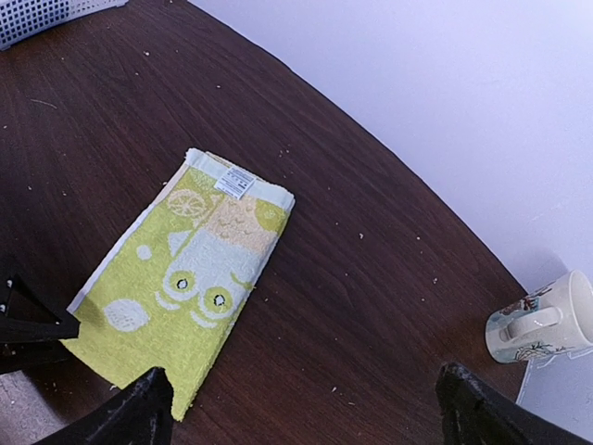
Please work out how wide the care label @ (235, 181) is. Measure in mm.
30 mm
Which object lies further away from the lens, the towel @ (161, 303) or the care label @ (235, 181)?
the care label
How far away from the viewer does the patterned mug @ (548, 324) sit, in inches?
9.4 in
